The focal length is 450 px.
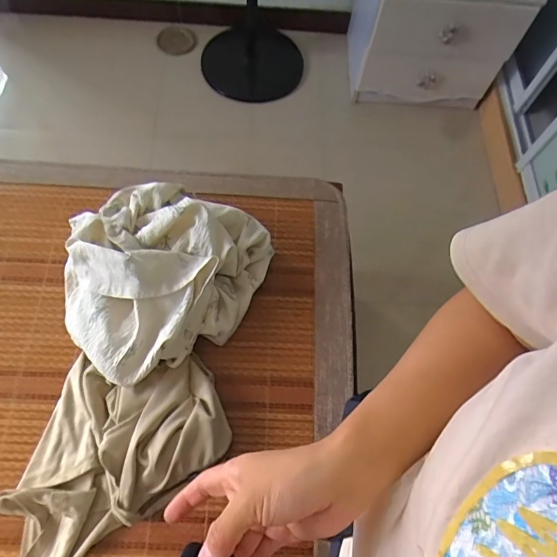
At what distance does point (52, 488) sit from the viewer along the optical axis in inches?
25.86

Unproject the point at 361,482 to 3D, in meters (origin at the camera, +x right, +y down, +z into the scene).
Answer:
(0.051, 0.126, 0.280)

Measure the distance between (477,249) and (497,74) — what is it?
1376 millimetres

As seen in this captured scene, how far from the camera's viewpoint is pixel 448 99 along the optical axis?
150.7 cm

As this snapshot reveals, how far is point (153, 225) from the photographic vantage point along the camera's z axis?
2.428 feet

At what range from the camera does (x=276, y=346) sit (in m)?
0.767

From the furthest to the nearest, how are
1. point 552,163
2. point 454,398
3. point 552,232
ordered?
1. point 552,163
2. point 454,398
3. point 552,232

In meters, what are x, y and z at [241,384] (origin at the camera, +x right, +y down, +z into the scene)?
(-0.061, 0.174, 0.743)

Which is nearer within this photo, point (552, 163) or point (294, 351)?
point (294, 351)

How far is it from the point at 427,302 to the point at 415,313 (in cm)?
5.0

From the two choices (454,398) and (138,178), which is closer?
(454,398)

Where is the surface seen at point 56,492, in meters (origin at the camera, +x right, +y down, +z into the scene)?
(-0.315, 0.303, 0.643)

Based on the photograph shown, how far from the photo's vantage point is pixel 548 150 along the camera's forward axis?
4.097 ft

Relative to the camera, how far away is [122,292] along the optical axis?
700 millimetres

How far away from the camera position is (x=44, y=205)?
0.847m

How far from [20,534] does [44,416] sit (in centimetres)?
16.5

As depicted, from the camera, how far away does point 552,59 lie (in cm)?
130.1

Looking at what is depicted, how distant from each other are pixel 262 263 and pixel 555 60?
3.724 feet

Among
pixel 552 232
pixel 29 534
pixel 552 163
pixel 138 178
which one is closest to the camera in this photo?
pixel 552 232

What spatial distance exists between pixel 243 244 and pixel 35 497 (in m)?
0.483

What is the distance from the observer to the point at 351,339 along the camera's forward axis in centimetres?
77.5

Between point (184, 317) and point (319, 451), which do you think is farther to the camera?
point (184, 317)

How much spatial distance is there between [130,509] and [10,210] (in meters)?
0.561
